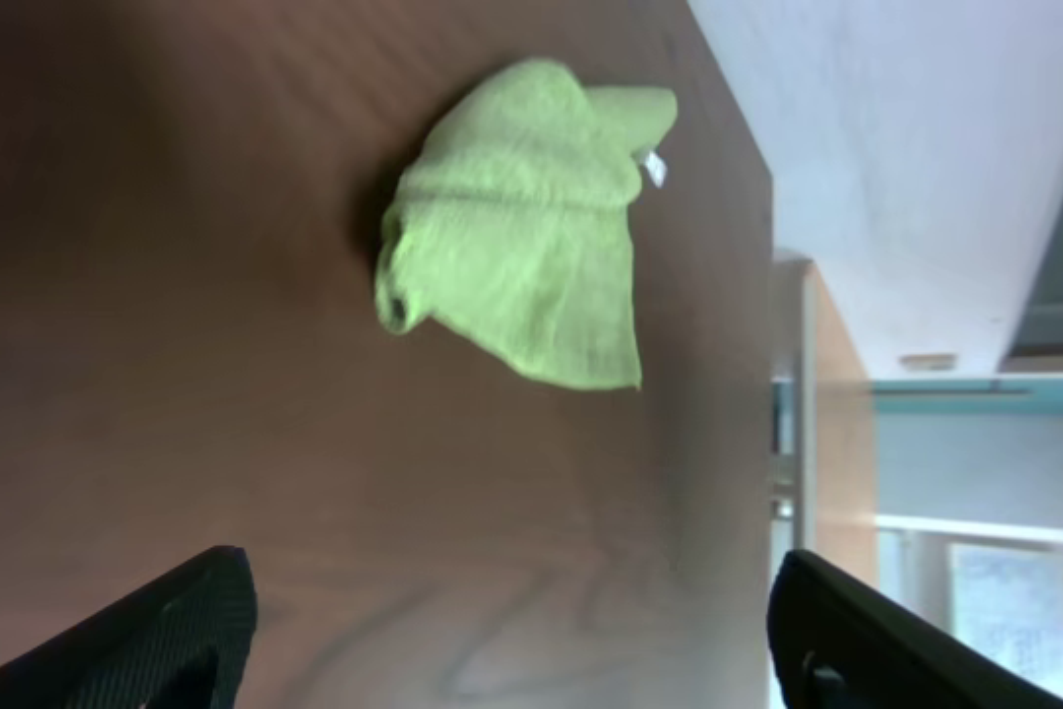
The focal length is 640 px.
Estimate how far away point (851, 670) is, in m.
0.075
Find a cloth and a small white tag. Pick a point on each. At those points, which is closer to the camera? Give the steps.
Cloth: pixel (508, 247), depth ≈ 30.1 cm
Small white tag: pixel (662, 176), depth ≈ 55.9 cm
Comparison: 30.1 < 55.9
Answer: cloth
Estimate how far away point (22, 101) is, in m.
0.161
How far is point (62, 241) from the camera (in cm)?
16.8
